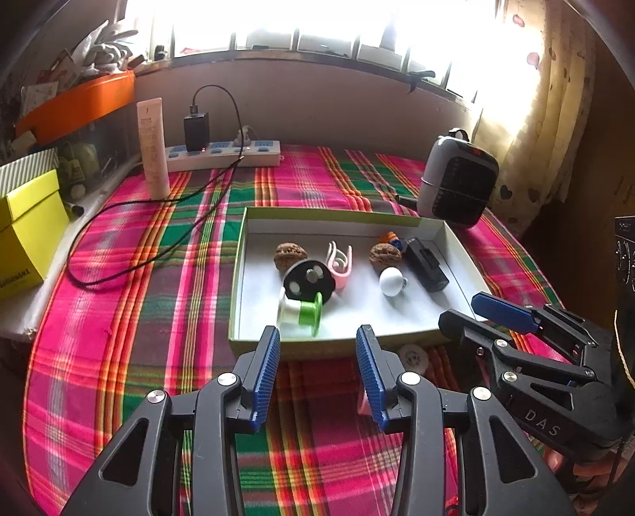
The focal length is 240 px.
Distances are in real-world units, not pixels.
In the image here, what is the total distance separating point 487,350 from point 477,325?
1.8 centimetres

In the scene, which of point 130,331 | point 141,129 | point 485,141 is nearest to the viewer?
point 130,331

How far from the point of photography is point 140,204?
0.277m

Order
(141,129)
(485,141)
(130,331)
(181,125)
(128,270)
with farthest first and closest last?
(485,141)
(181,125)
(141,129)
(128,270)
(130,331)

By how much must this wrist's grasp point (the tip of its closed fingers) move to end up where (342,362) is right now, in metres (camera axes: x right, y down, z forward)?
(0.019, 0.036, 0.046)

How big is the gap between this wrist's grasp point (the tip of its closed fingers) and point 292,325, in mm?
64

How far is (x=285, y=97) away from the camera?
1.449 feet

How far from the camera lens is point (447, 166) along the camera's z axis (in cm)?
26.7

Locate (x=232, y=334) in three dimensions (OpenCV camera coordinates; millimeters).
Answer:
(-54, 42, 146)

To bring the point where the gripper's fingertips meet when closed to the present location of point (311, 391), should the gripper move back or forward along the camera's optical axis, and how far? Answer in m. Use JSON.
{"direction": "forward", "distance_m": 0.028}

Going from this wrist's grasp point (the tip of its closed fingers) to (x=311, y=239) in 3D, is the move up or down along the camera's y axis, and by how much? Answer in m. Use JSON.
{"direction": "up", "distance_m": 0.067}

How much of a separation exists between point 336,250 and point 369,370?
0.531 ft

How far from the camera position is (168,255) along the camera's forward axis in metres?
0.222

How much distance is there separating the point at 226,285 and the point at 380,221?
178mm

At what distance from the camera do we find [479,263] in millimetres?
291

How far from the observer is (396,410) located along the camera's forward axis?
6.6 cm

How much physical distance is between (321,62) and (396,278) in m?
0.503

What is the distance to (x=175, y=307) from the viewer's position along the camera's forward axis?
7.32 inches

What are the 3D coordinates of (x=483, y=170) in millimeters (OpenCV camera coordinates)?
(231, -138, 262)

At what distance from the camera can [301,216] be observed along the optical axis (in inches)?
9.91

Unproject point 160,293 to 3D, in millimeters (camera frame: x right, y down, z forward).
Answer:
(-144, 22, 191)

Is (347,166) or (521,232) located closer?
(347,166)

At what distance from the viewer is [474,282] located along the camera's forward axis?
0.744ft

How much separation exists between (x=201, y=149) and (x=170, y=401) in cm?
42.2

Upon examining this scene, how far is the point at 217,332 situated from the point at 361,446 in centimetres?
13.8

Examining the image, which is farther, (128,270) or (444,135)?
(444,135)

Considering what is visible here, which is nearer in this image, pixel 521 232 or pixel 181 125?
pixel 181 125
